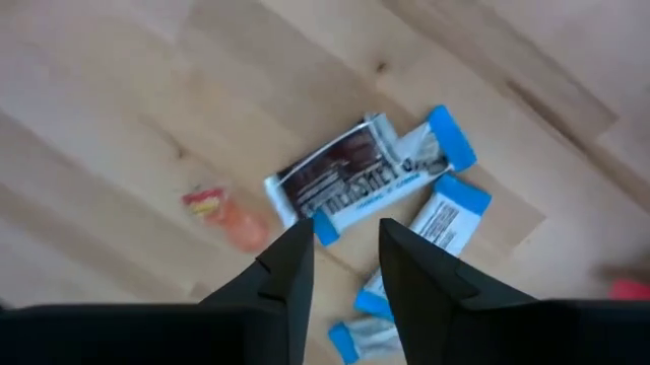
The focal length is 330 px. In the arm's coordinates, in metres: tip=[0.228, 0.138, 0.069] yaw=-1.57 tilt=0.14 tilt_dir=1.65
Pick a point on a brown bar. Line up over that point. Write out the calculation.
Brown bar: pixel (340, 180)
Going straight down, the gripper lands at: (363, 172)
Offset right in the picture ~ -0.011 m
Offset up in the picture ~ -0.006 m
Picture right, in the arm's axes = (cos(yaw), sin(yaw)) = (cos(-1.57), sin(-1.57)) = (0.001, -1.000)
Picture up, in the arm's axes = (-sin(yaw), cos(yaw)) = (1.000, 0.001)
Move = offset right * picture right + offset up * picture up = -0.011 * (0.001, -1.000) + (-0.006) * (1.000, 0.001) = (-0.006, 0.011) m
Target = tip + move = (0.228, 0.138) + (-0.006, 0.011) = (0.222, 0.149) m
Distance to move = sqrt((-0.006)**2 + 0.011**2) = 0.013 m
Lined up before moving (within 0.02 m)? 0.013 < 0.02, so yes
